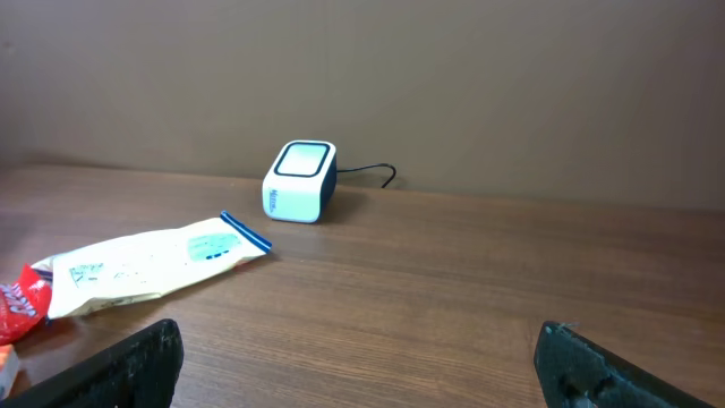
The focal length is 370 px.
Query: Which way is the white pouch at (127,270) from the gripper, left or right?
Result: left
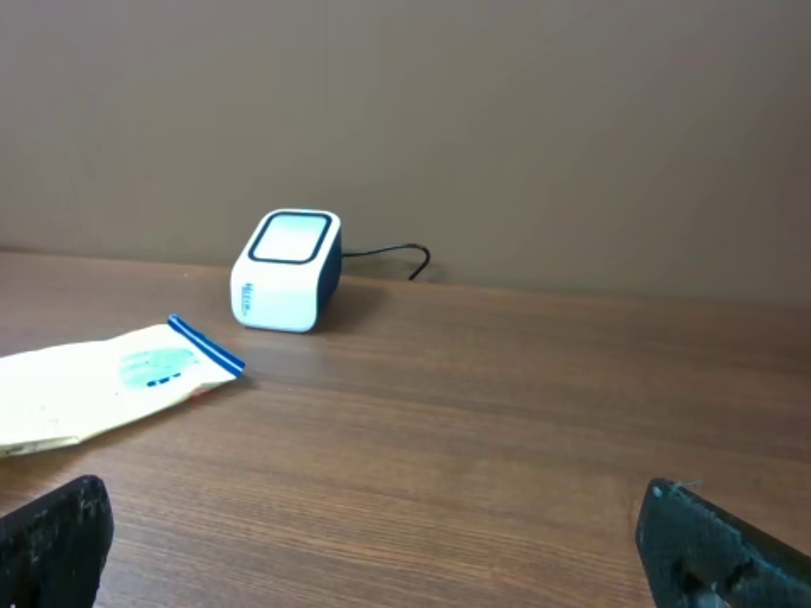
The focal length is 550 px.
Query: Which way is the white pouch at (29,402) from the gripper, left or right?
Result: left
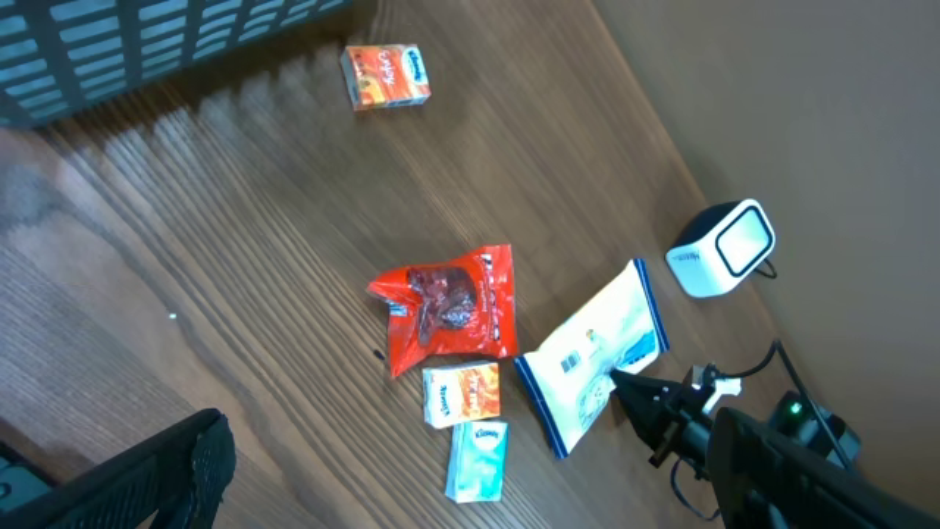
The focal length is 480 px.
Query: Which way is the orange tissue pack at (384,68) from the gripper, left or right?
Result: left
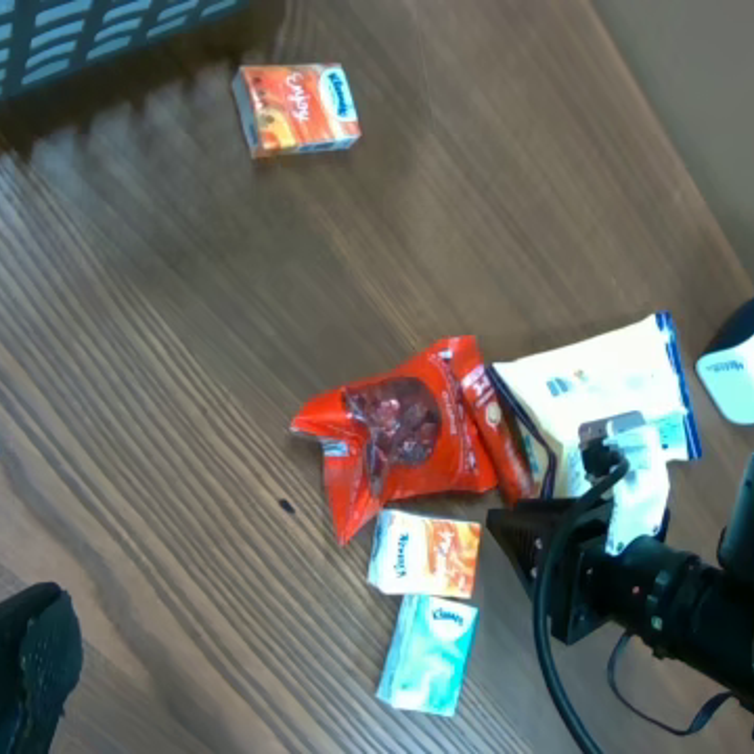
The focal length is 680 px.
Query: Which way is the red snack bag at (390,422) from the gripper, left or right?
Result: left
